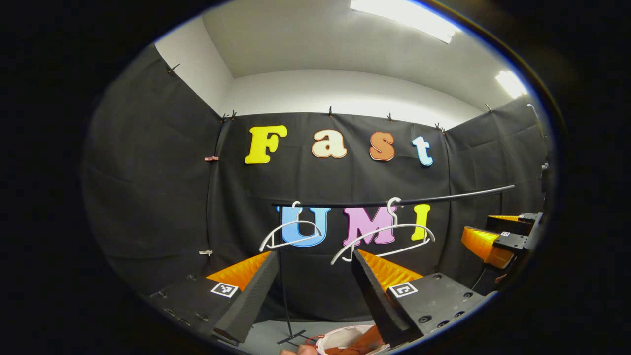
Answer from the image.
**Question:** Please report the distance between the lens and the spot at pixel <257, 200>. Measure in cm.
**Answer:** Roughly 95.4 cm.

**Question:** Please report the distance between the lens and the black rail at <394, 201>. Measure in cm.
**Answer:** Roughly 42.4 cm.

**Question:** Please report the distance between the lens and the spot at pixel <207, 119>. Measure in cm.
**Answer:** Roughly 85.2 cm.

